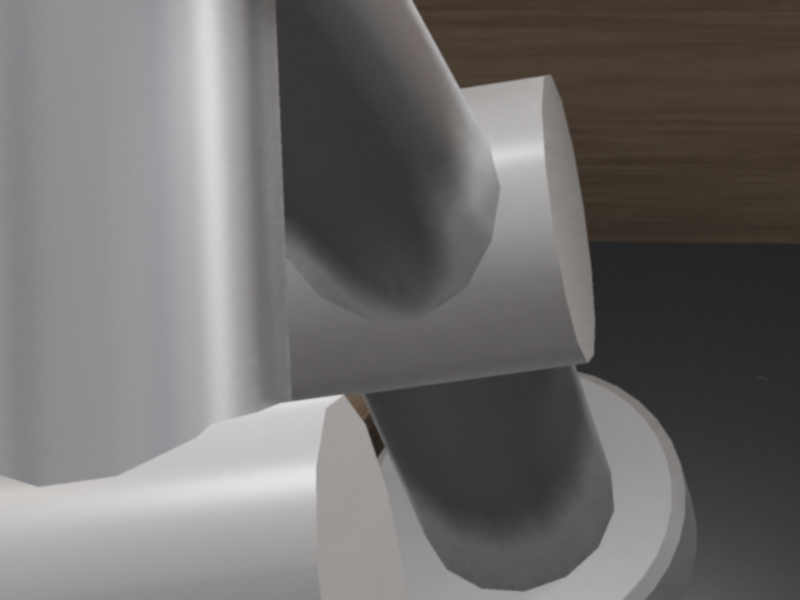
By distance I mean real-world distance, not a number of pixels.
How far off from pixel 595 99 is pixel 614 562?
0.521ft

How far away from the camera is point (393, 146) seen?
795mm

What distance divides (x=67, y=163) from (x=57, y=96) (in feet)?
0.044

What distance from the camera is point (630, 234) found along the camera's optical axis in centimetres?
116.3

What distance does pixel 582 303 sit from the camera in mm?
939

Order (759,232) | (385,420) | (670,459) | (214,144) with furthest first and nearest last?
1. (759,232)
2. (670,459)
3. (385,420)
4. (214,144)

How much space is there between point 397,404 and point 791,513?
0.191 meters

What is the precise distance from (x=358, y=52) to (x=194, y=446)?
186 millimetres

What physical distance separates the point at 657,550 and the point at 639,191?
14.5cm

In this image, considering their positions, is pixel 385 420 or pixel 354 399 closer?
pixel 385 420

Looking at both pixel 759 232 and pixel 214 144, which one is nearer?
pixel 214 144

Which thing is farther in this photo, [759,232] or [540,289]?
[759,232]

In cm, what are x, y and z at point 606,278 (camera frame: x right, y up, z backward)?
(7.5, 0.8, -116.1)

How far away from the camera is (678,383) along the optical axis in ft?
3.712

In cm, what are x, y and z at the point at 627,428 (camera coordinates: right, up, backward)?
(7.7, -4.4, -108.6)

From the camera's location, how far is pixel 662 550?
1.059m

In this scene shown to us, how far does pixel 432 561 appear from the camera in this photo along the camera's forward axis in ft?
3.527

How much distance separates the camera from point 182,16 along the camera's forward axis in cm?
60.2

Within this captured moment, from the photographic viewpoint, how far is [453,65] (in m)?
1.088

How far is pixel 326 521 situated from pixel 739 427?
0.564 m

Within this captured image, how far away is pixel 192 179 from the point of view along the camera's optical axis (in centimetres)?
59.5

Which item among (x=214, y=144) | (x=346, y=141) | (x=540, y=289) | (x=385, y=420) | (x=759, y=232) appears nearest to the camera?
(x=214, y=144)

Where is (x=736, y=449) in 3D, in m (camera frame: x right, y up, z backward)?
(0.117, -0.052, -1.112)
